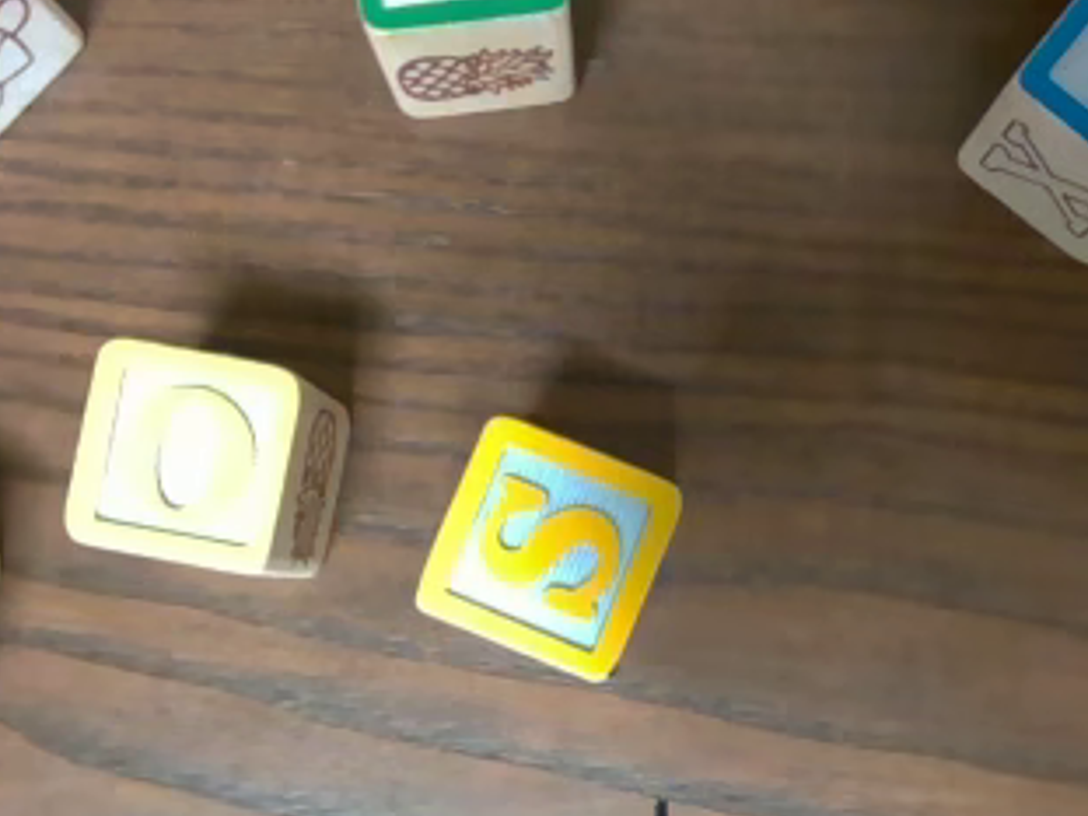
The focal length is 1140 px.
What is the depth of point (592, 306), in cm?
19.1
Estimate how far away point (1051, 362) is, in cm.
18.9
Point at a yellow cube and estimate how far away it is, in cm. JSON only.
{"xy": [211, 450], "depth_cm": 16.0}
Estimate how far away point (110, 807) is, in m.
0.19
